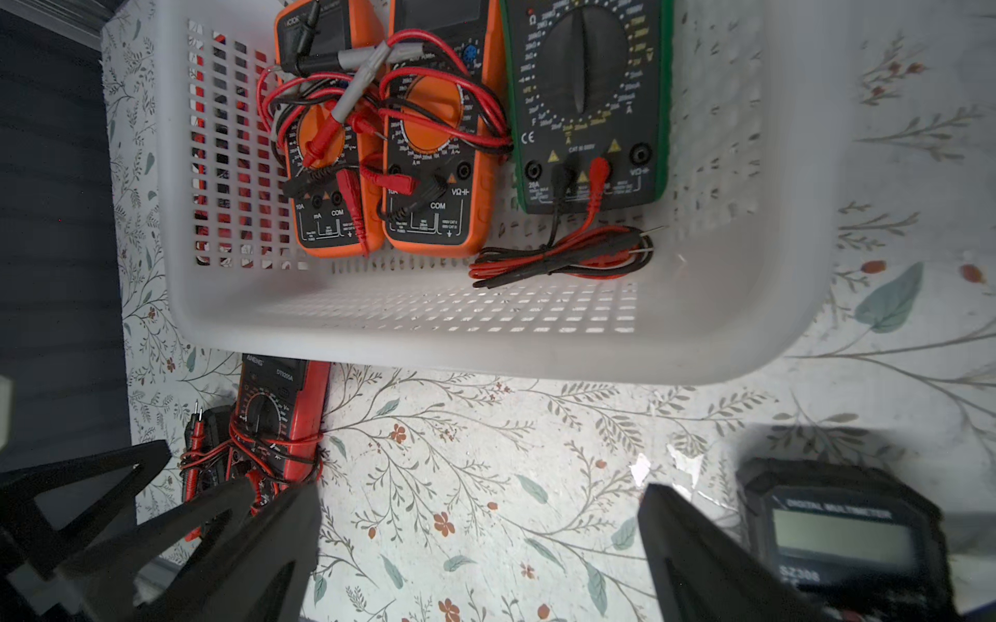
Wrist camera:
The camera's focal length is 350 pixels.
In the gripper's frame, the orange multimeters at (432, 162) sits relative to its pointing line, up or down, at sixty-four millimetres up.
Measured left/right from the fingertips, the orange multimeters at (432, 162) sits thirty-four millimetres left.
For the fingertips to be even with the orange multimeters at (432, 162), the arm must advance one hundred seventy-six millimetres.
